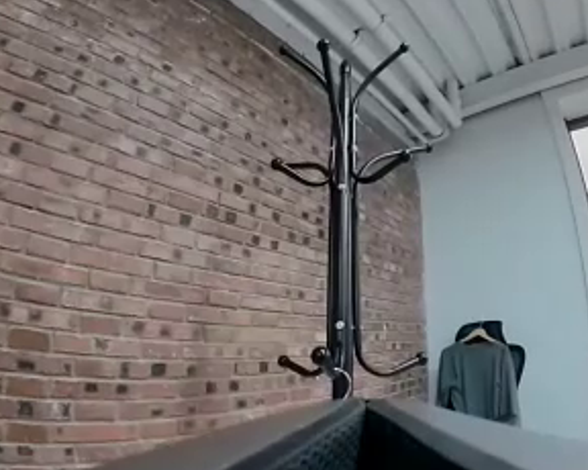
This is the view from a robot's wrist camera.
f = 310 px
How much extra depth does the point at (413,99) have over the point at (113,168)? About 0.89 meters.
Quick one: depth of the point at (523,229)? I'd say 1.63 meters.
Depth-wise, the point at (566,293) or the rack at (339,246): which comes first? The closer one is the rack at (339,246).
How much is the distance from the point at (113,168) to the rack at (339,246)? 0.77 meters
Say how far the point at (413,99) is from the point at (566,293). 1.54 meters or so.
